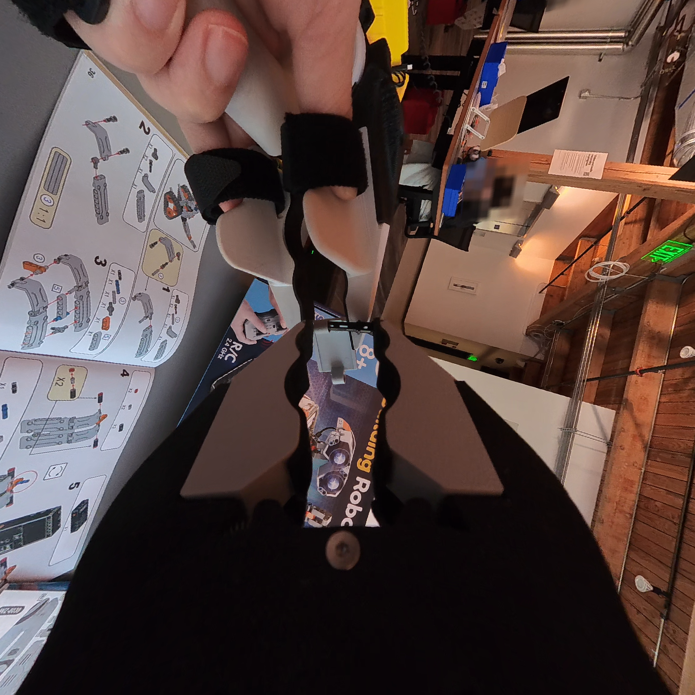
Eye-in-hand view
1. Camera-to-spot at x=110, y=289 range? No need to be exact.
0.2m.
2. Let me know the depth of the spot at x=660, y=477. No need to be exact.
3.0m.
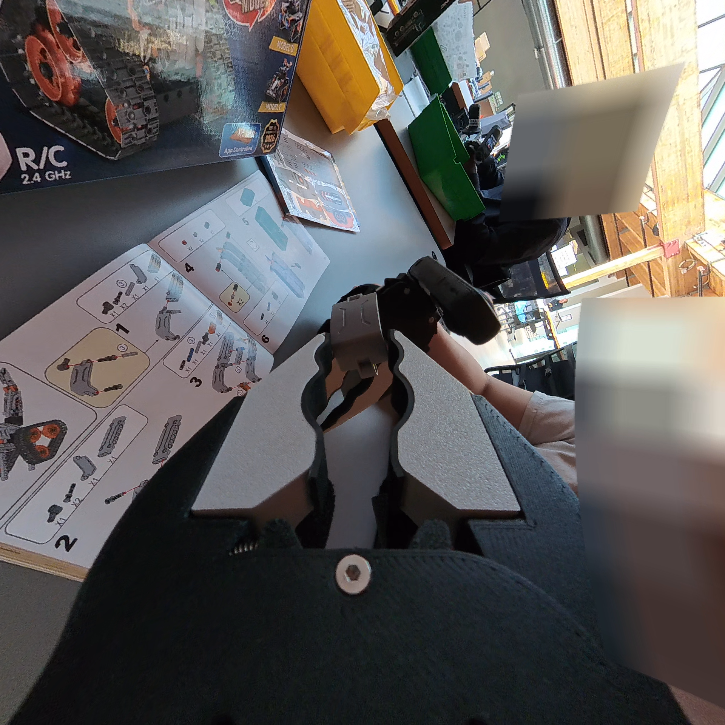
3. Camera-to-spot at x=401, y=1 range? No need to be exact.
1.3m.
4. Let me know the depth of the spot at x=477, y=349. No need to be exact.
3.6m.
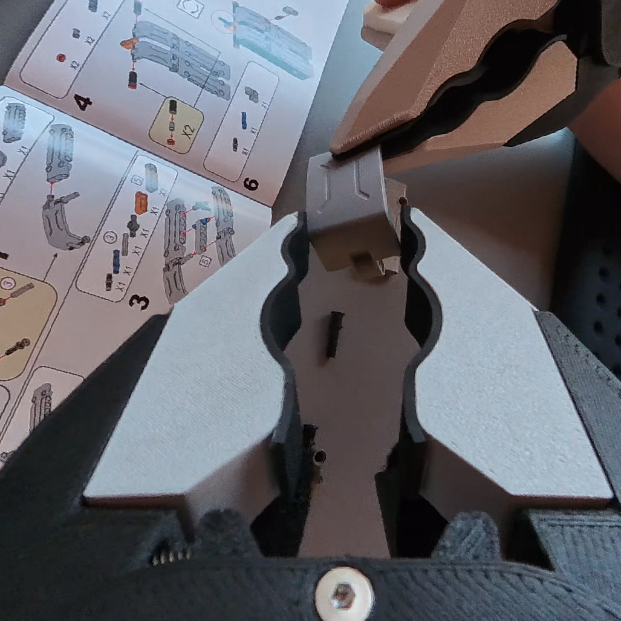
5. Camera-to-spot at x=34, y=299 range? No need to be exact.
0.2m.
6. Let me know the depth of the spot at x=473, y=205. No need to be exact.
0.3m.
